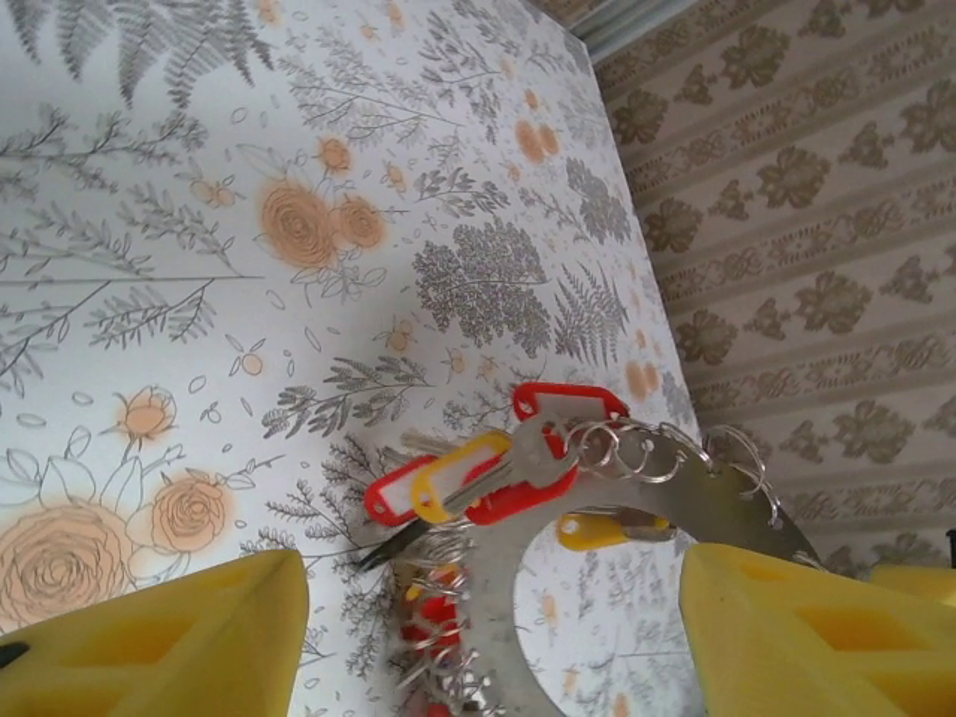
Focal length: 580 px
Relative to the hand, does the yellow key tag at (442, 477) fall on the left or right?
Left.
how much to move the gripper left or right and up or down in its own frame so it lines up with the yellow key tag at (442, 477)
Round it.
Left: 2 cm; down: 6 cm.
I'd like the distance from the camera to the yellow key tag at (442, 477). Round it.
Around 21 cm.
